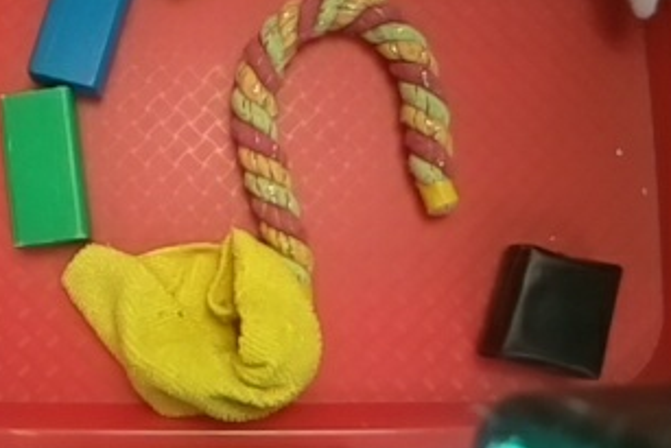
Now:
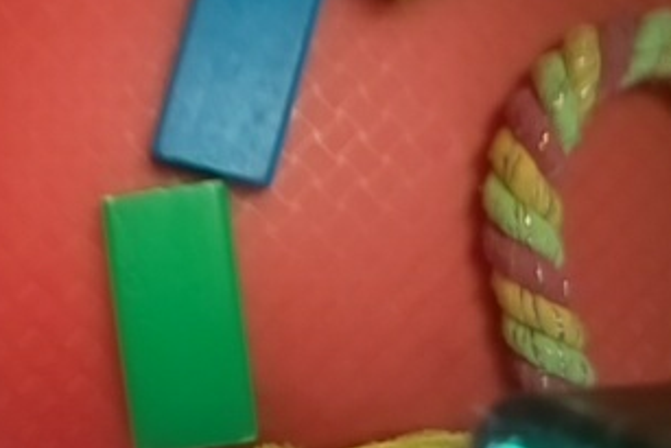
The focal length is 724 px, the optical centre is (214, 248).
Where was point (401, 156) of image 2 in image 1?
[185, 79]
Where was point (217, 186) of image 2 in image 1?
[65, 90]
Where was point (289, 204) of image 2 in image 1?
[116, 107]
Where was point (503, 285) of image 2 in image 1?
[242, 150]
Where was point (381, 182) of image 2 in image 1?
[173, 94]
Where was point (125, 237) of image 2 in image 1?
[11, 118]
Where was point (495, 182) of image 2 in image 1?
[236, 90]
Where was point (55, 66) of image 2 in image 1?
out of view
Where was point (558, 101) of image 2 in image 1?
[269, 39]
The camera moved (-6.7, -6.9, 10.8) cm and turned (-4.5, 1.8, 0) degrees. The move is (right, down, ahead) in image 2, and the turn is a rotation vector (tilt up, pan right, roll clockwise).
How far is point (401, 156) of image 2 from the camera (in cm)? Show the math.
In image 1: (185, 79)
Lens distortion: small
Corrected for the turn = (185, 79) rotated by (4.5, -1.8, 0) degrees = (161, 17)
Parallax in x = 161 - 401 = -240 px
Pixels from centre = 161 - 214 = -53 px
Depth = (focal length × move right - pixels from centre × move ahead) / parallax = (724 × (-6.7) - (-53) × 10.8) / (-240) = (-4850.8 - (-572.4)) / (-240) = -4278.4 / (-240) = 17.8 cm
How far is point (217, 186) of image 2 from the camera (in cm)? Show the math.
In image 1: (65, 90)
Lens distortion: small
Corrected for the turn = (65, 90) rotated by (4.5, -1.8, 0) degrees = (38, 28)
Parallax in x = 38 - 217 = -179 px
Pixels from centre = 38 - 214 = -176 px
Depth = (focal length × move right - pixels from centre × move ahead) / parallax = (724 × (-6.7) - (-176) × 10.8) / (-179) = (-4850.8 - (-1900.8)) / (-179) = -2950 / (-179) = 16.5 cm
